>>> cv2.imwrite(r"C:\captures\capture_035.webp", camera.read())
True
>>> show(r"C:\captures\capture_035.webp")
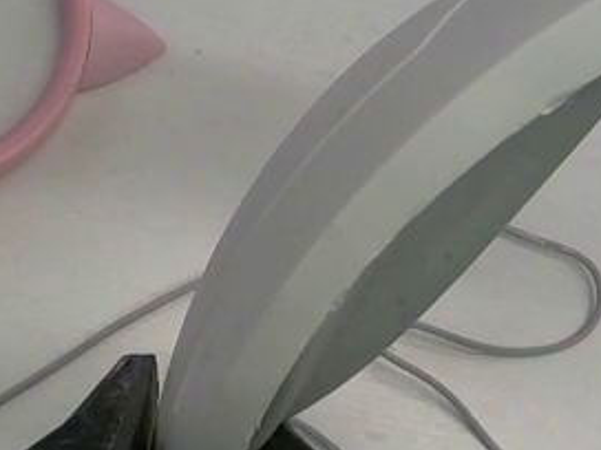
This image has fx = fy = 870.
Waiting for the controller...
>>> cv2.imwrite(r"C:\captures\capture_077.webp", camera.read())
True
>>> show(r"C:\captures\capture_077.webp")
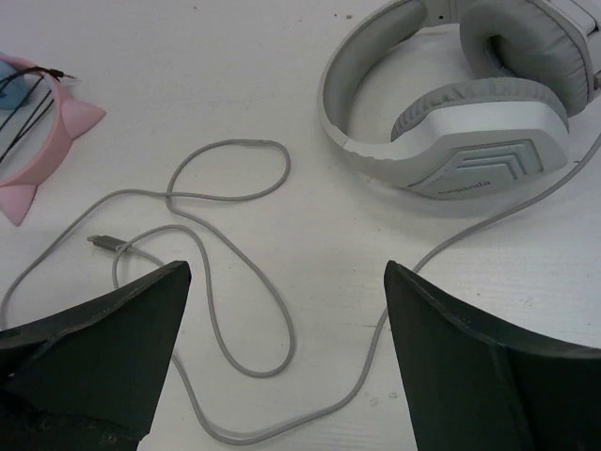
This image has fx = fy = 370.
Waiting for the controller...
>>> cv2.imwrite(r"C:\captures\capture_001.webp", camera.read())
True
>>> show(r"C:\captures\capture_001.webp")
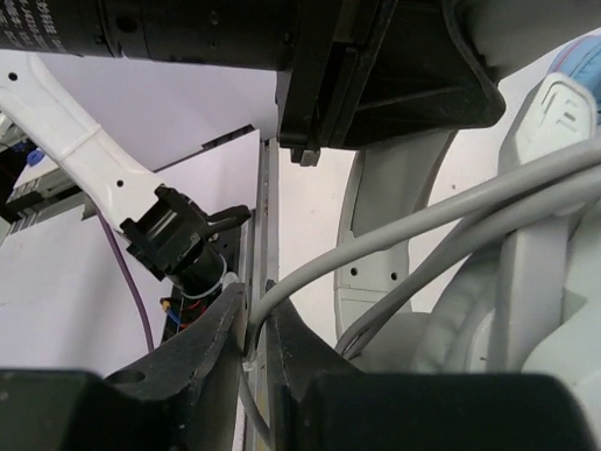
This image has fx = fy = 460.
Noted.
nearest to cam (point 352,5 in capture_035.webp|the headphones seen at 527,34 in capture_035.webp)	the headphones seen at 527,34 in capture_035.webp
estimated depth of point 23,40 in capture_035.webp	431 mm
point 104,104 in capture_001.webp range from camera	726 mm
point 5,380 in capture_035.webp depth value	386 mm
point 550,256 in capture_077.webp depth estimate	277 mm
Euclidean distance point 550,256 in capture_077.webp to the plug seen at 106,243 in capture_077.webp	406 mm
